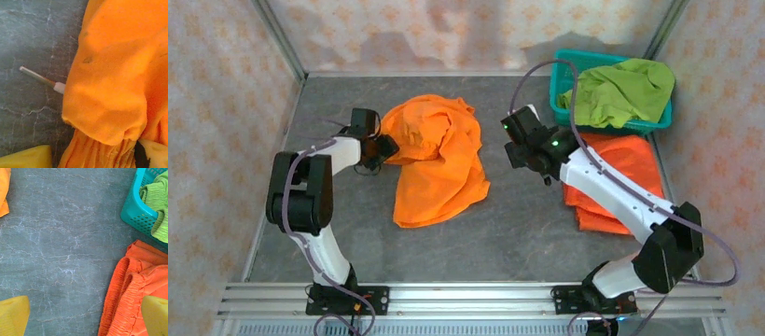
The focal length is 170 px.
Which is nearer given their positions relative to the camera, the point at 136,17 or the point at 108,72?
the point at 108,72

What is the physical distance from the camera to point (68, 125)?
9.9 centimetres

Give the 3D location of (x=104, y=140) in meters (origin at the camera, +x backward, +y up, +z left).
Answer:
(-0.074, -0.024, -0.009)

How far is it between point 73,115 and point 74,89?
1.1 cm

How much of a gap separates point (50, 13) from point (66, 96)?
0.046 m

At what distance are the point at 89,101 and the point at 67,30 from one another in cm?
4.3

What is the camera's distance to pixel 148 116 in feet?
0.298

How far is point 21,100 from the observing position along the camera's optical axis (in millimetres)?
90

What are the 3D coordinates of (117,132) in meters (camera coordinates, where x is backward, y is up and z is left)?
(-0.075, -0.021, -0.014)

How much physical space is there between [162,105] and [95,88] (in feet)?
0.132

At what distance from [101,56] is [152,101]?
0.124ft

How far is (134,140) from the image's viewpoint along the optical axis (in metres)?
0.084

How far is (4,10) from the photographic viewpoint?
8.4 centimetres

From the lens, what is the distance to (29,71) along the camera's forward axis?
3.54 inches

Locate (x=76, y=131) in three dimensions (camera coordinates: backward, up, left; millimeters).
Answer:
(-86, -23, 4)

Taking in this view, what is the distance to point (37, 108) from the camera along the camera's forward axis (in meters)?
0.093

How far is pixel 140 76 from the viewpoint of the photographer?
82mm

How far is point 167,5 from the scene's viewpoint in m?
0.100

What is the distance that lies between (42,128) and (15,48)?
4.4cm
